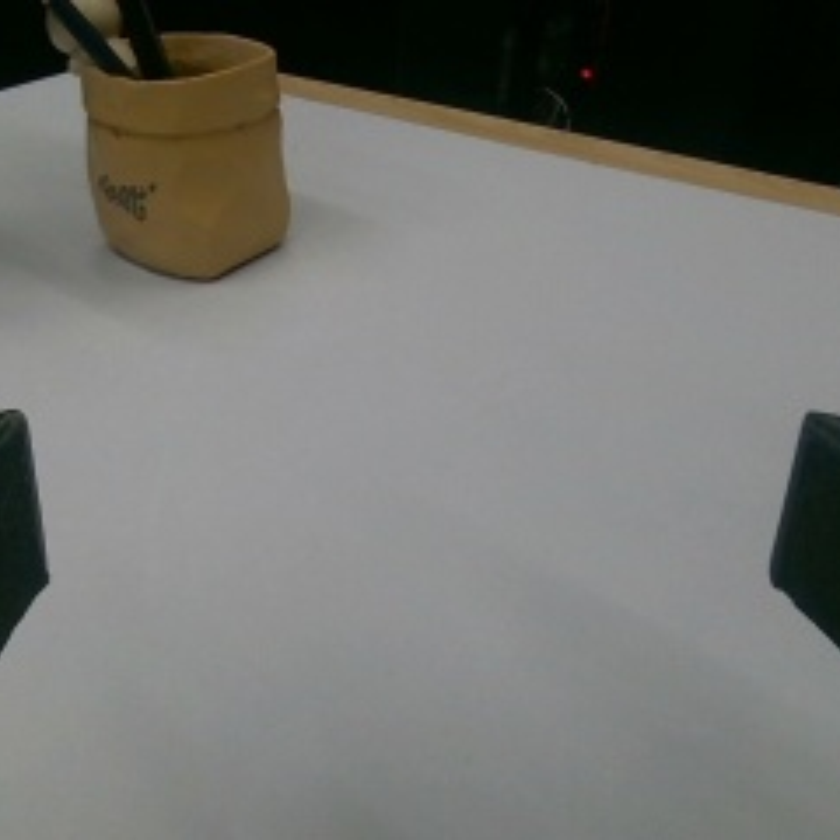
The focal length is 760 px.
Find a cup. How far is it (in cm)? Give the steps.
Pixel: (187, 155)
Opposite edges: (91, 167), (283, 148)
Size in the image = sqrt((283 - 91)^2 + (167 - 148)^2) = 193 px
Physical size: about 7.5 cm
Depth = focal length * physical size / size in the image = 760 * 7.5 / 193 = 29.5 cm
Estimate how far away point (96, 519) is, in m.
0.20
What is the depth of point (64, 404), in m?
0.24
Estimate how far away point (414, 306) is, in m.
0.29
